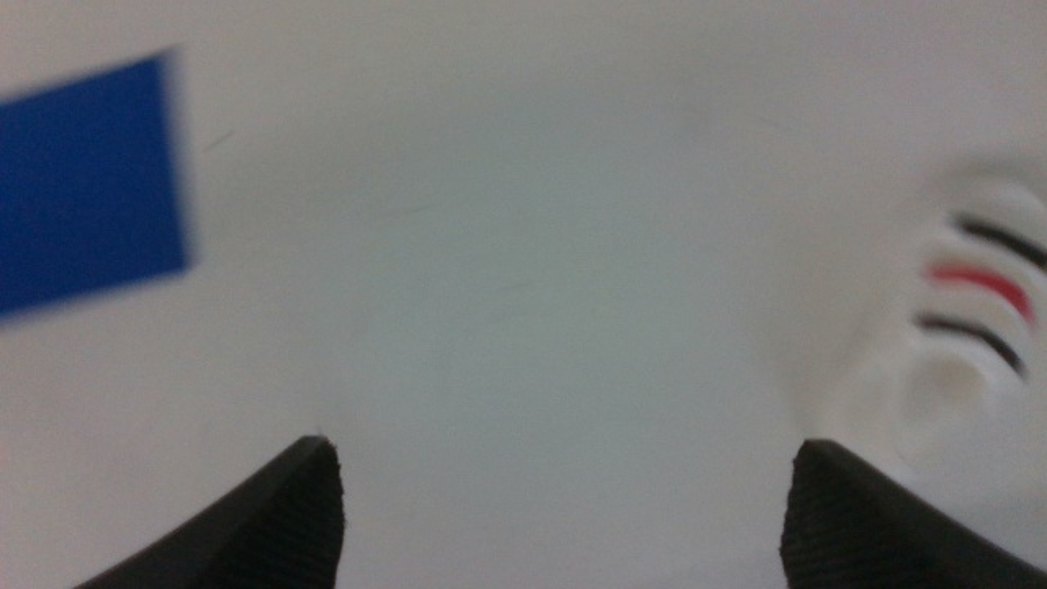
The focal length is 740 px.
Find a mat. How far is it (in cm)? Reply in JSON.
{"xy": [82, 182], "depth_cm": 36.3}
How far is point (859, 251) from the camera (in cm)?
30.1
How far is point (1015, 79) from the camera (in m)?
0.295
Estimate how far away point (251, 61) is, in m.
0.354
